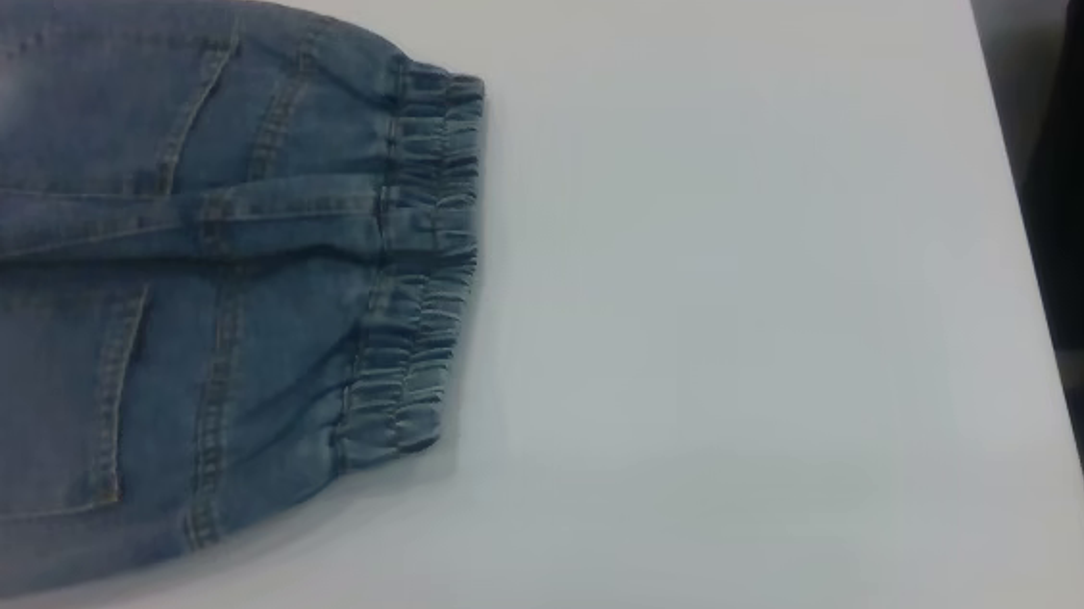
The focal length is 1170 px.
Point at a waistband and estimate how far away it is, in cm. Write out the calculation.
Location: (414, 258)
Edge pixels: (382, 265), (469, 280)
Size in the image = sqrt((469 - 382)**2 + (280 - 265)**2) = 88 px
True size ~ 3.9 cm
Distance from the camera = focal length * true size / size in the image = 1170 * 3.9 / 88 = 51.9 cm
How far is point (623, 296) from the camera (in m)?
0.508
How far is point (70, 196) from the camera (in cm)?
53.1
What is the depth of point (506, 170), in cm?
54.9
